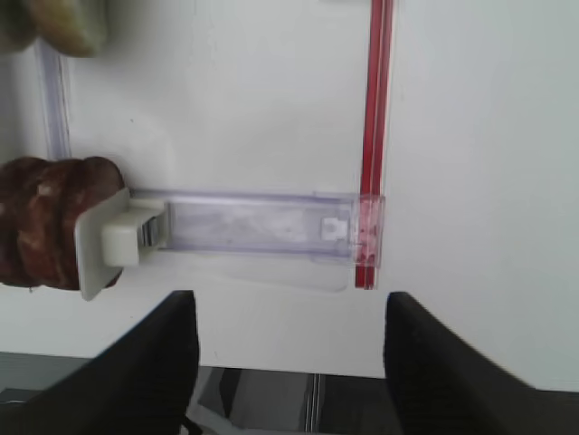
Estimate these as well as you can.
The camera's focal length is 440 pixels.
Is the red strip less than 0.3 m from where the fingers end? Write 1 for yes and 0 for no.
1
